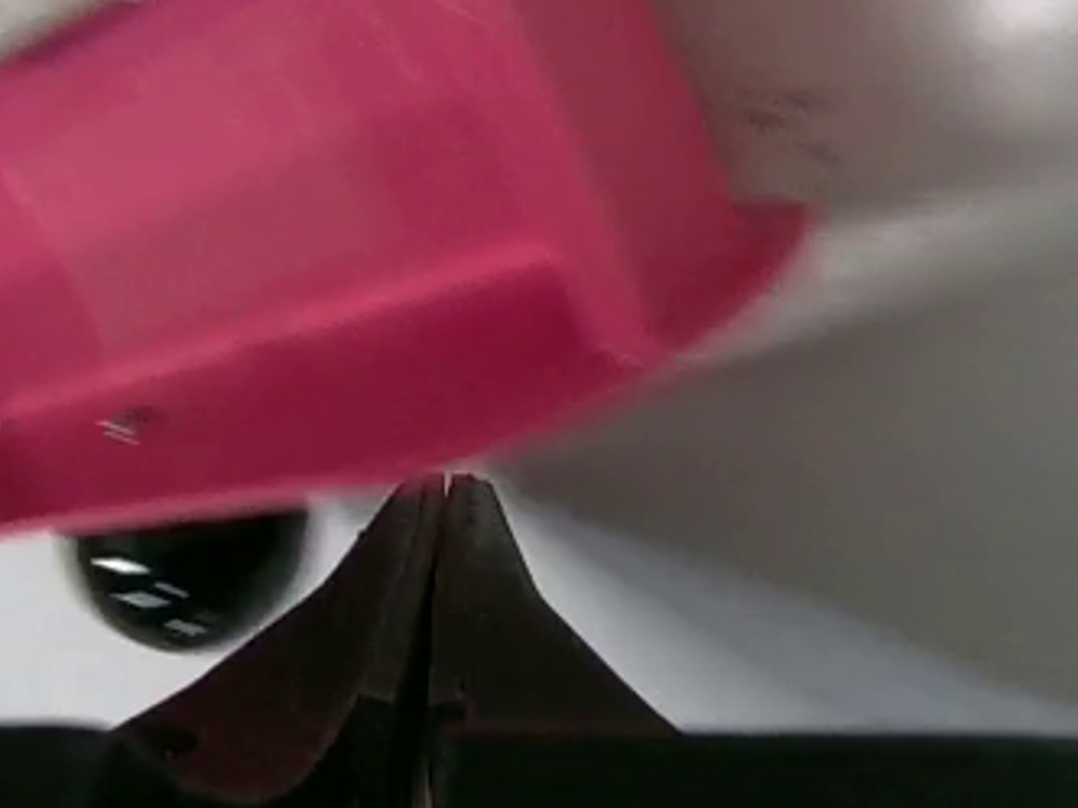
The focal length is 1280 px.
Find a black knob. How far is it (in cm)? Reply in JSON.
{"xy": [189, 582], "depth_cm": 15.1}
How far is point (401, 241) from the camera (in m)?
0.14
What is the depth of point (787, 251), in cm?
10.9
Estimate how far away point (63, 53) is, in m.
0.16
